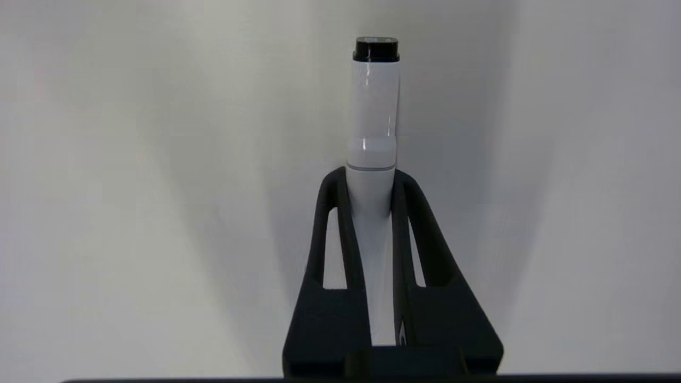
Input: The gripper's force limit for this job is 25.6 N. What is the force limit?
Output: 25.6 N
Input: Find the depth of the marker @ (374, 101). I need it in mm. Answer in a sentence.
Output: Its depth is about 102 mm.
Input: Depth to the spot at pixel (604, 262), please. I need it in mm. Tell me briefly.
Output: 159 mm.
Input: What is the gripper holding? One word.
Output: Marker
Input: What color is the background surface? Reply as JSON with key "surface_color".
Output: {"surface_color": "white"}
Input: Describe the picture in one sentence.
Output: A black two-fingered gripper holds a white marker with a black end in front of a plain, pale surface with soft shadows.
Input: Using depth, how far is the spot at pixel (440, 139) from the marker @ (374, 101), in mm? Tell me briefly.
Output: roughly 37 mm
